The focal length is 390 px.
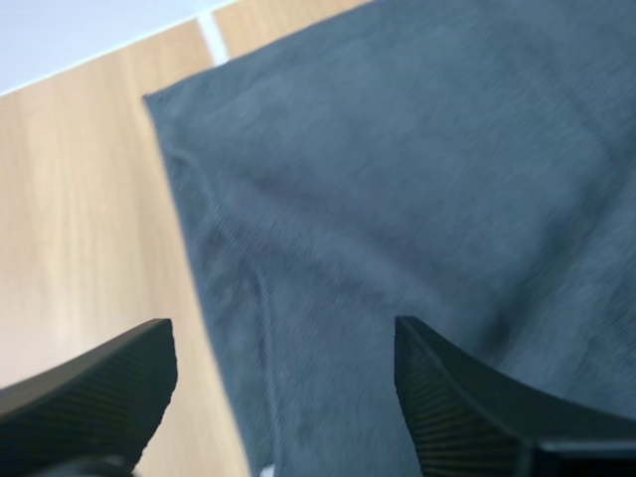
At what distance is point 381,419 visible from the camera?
0.21 metres

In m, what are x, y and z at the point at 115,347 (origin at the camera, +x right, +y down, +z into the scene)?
(-0.049, 0.026, 0.090)

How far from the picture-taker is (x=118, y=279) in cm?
25.5

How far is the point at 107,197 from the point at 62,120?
8.1 centimetres

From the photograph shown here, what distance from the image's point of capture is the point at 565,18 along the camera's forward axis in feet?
0.85

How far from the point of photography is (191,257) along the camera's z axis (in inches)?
9.90

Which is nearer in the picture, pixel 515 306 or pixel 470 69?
pixel 515 306

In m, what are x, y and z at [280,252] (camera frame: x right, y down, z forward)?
(-0.028, 0.011, 0.244)

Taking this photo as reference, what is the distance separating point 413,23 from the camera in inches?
10.81

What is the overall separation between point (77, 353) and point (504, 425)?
0.884ft

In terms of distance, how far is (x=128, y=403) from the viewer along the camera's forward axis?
91mm

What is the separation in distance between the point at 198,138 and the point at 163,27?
10.8 cm

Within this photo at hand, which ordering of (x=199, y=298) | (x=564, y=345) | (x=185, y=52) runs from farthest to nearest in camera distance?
(x=185, y=52)
(x=199, y=298)
(x=564, y=345)

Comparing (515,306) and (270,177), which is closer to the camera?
(515,306)

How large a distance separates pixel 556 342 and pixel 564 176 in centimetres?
9.9

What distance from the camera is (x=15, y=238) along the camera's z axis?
0.894 ft

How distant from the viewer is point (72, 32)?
0.29m
